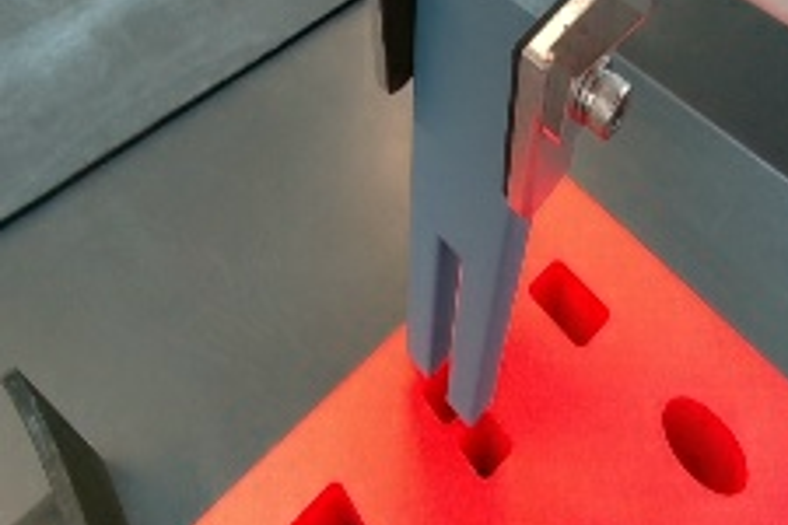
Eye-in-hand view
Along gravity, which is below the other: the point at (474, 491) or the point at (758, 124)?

The point at (758, 124).

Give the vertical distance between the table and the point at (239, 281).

0 mm.

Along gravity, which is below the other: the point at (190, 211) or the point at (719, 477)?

The point at (190, 211).

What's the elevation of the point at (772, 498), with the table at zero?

50 mm.

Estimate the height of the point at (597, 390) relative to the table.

49 mm.

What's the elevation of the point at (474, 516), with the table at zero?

50 mm.

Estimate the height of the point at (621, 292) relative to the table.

49 mm.

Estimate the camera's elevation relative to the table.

274 mm.

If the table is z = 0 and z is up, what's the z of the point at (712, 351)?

49 mm.

